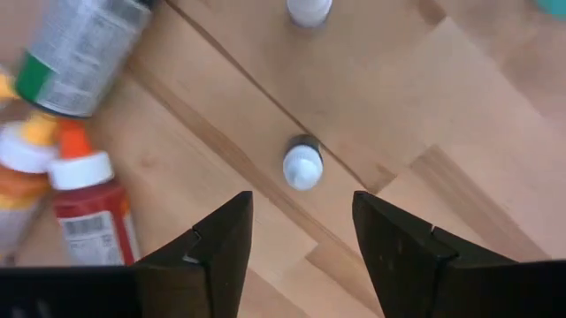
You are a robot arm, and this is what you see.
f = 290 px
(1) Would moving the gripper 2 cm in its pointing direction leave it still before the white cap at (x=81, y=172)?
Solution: Yes
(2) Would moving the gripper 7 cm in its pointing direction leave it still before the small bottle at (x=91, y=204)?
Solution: No
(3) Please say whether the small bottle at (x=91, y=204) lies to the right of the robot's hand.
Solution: No
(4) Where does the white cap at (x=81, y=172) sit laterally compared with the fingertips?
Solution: Around 114 mm to the left.
